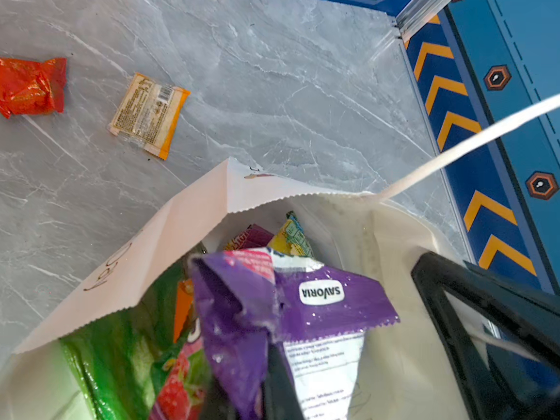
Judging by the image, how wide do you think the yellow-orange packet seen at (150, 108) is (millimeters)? 75 millimeters
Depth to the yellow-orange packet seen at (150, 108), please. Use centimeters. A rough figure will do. 44 centimeters
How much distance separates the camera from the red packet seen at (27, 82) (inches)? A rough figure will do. 15 inches
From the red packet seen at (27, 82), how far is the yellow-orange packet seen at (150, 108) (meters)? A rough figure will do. 0.14 meters
